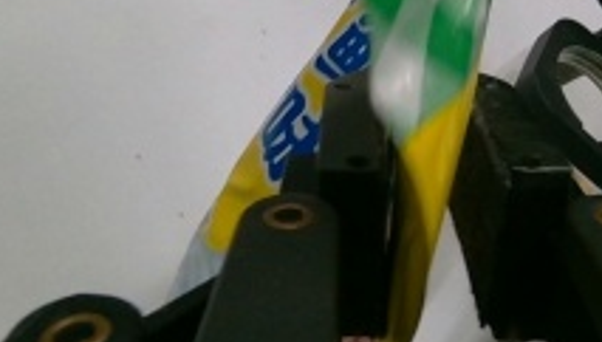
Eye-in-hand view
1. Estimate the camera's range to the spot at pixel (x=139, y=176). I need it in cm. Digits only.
25.2
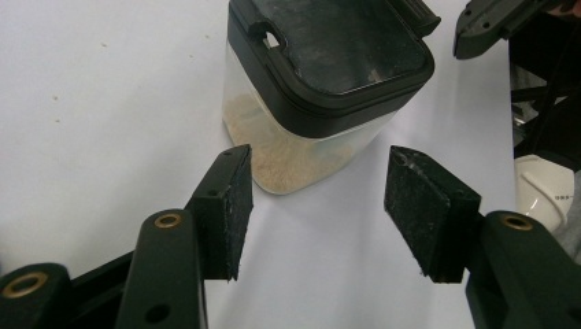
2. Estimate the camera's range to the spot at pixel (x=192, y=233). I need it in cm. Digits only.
6.6
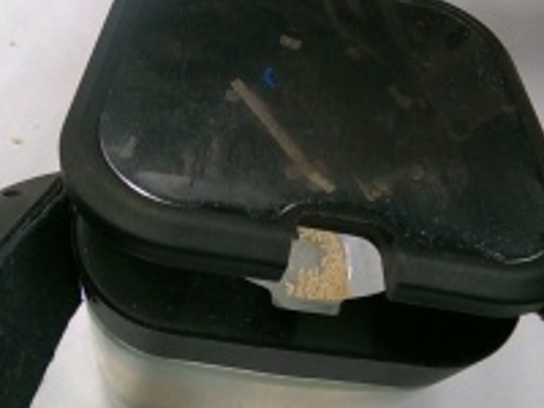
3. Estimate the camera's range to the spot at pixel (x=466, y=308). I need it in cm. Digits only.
7.5
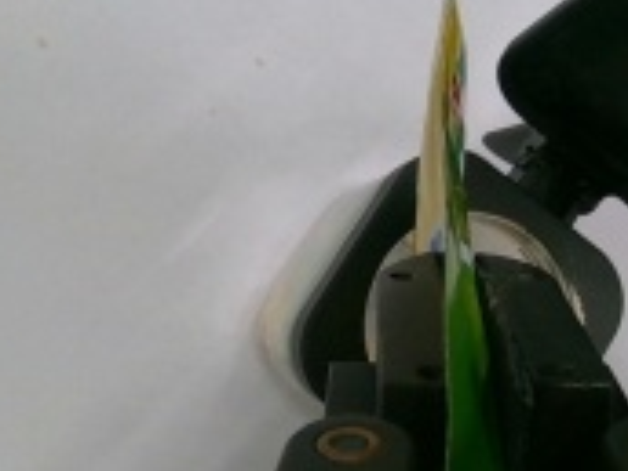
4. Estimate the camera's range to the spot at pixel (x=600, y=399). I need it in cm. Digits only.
7.7
